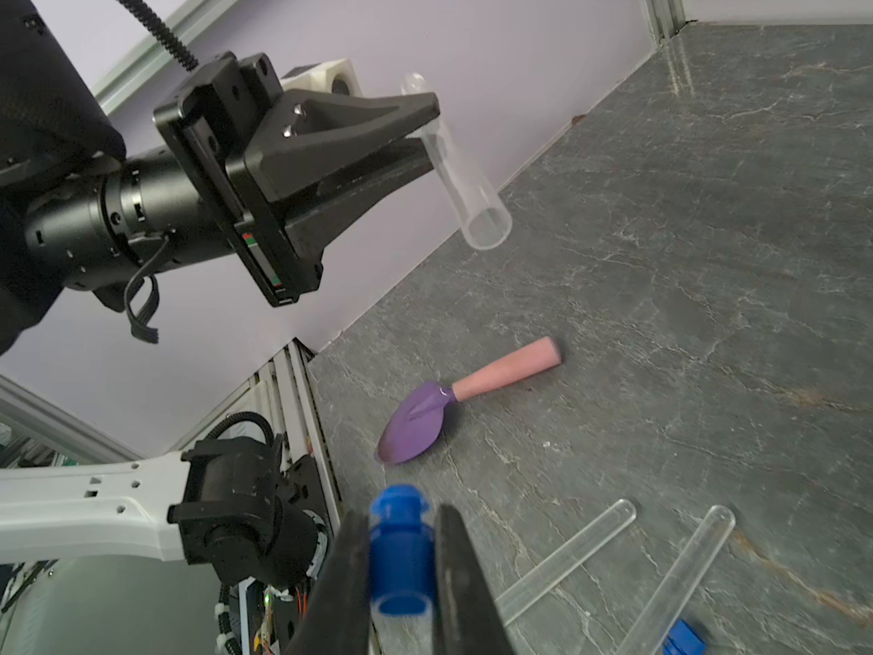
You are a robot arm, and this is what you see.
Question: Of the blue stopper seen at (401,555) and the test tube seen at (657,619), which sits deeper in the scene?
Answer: The test tube.

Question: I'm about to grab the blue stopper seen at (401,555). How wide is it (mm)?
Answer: Approx. 12 mm.

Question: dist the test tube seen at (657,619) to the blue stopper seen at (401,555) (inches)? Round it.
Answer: Approx. 11 in.

